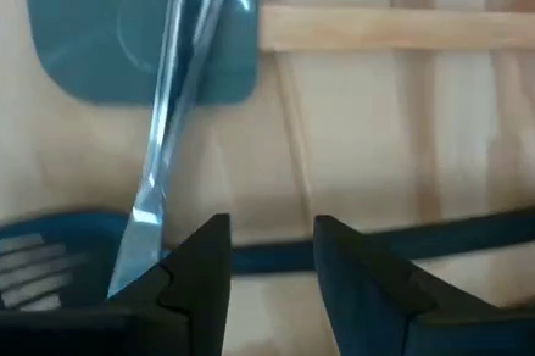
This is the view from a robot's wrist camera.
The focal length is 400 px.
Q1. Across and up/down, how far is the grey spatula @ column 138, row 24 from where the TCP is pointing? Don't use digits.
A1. Left five centimetres, then up five centimetres.

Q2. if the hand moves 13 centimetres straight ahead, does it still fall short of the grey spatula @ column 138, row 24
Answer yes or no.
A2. No.

